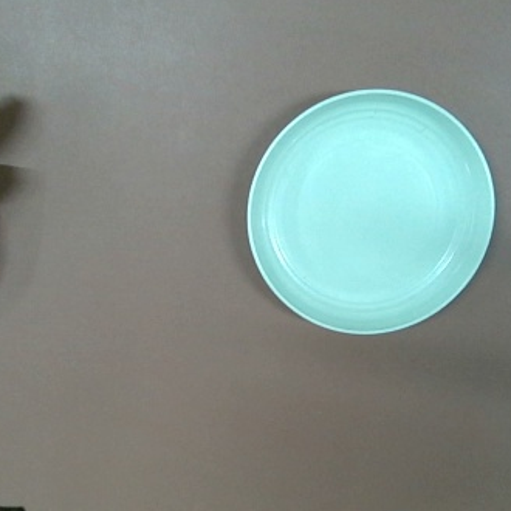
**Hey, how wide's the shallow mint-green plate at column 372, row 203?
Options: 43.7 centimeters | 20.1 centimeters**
20.1 centimeters

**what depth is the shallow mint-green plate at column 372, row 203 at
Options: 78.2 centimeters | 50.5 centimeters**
50.5 centimeters

